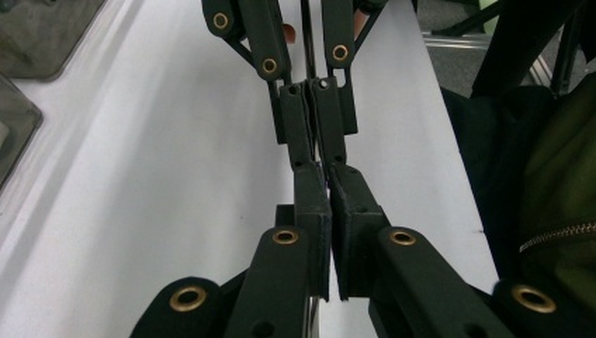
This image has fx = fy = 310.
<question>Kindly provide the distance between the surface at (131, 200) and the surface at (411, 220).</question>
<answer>~153 millimetres</answer>
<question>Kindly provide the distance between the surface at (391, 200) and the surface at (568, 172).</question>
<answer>~124 millimetres</answer>
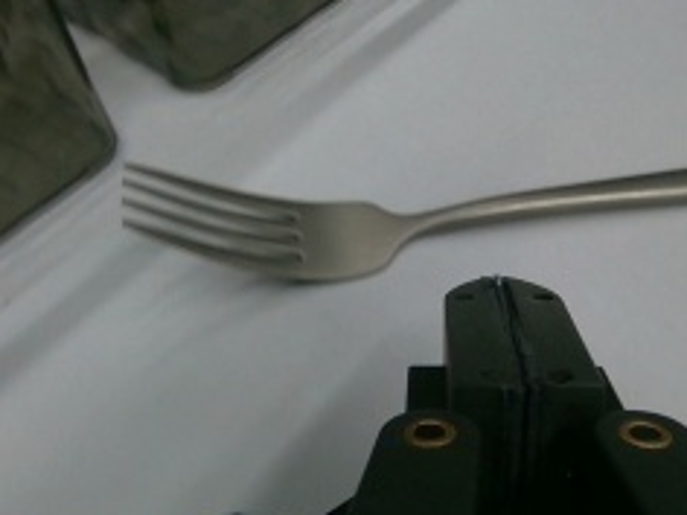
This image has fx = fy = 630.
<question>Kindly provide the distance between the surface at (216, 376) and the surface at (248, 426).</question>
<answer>~14 millimetres</answer>
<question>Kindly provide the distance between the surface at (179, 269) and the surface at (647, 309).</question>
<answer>~115 millimetres</answer>
